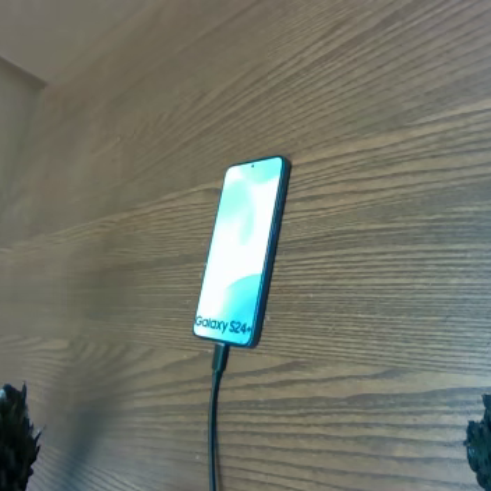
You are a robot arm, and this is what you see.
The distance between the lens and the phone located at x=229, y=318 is 36.5 cm.
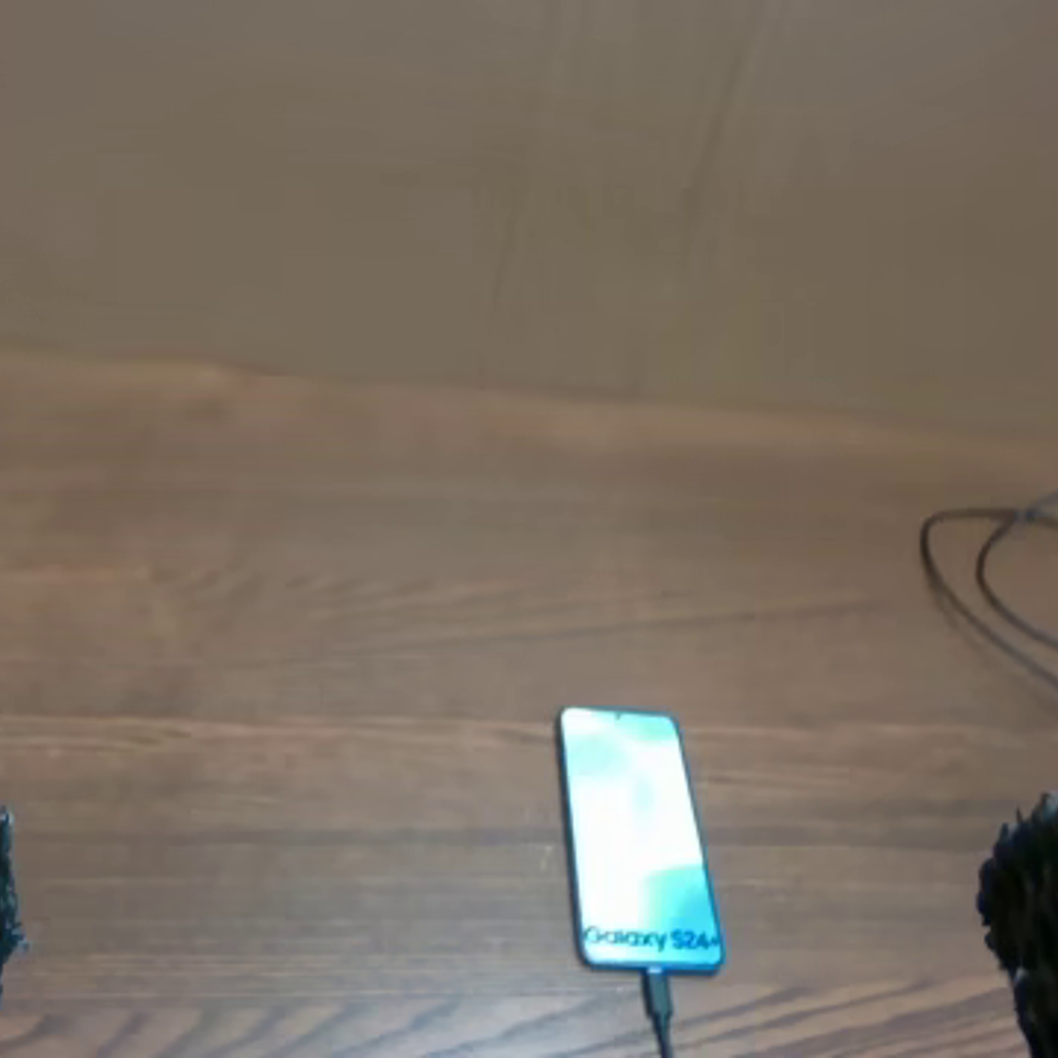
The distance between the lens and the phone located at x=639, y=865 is 51.6 cm.
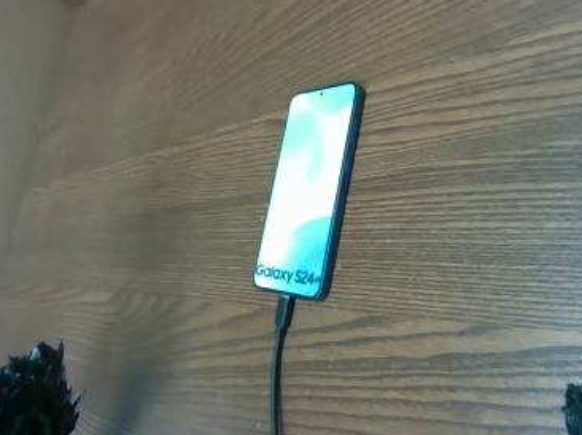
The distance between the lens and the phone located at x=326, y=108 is 38.7 cm.
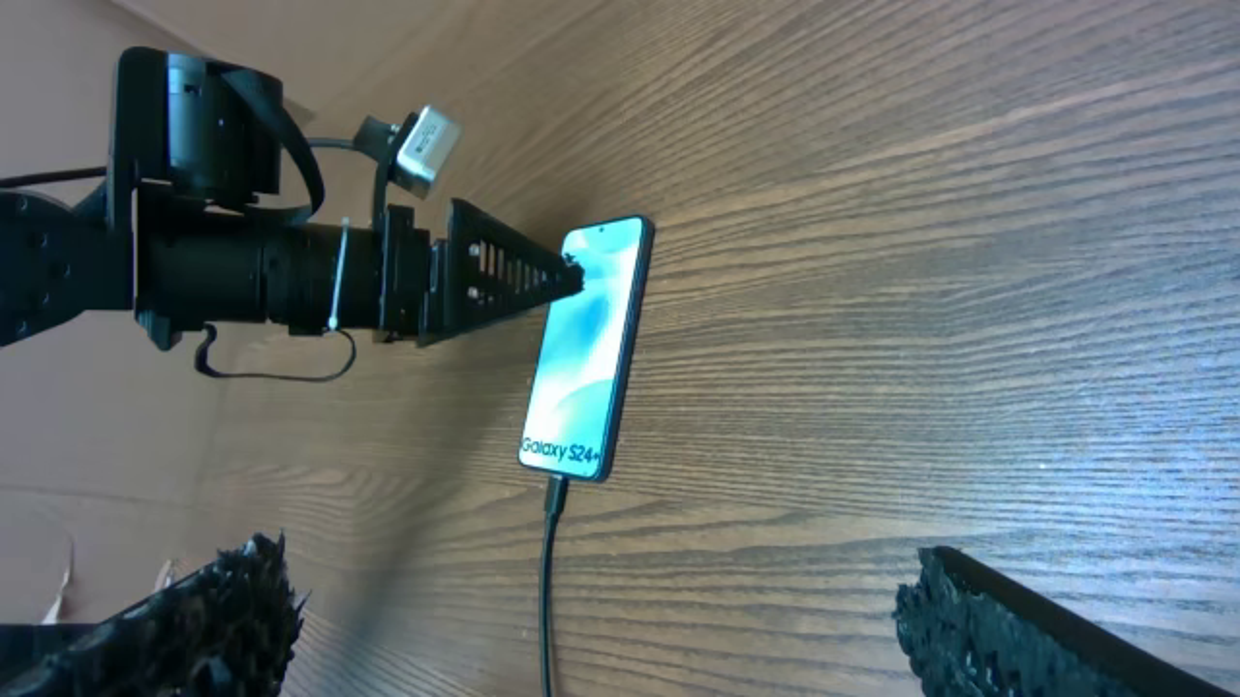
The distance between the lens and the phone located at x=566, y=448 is 36.5 cm.
